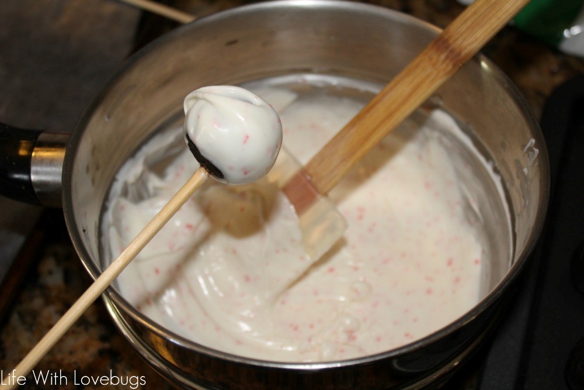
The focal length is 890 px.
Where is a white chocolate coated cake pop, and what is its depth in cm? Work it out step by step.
Position in the image: (232, 133)
Endpoints: (193, 91), (268, 171)
Apparent size = sqrt((268 - 193)**2 + (171 - 91)**2) = 110 px
Actual size ~ 3.4 cm
Distance = focal length * actual size / apparent size = 890 * 3.4 / 110 = 27.5 cm
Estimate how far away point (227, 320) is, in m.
0.33
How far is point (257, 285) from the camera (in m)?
0.34
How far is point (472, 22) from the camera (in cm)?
30.4
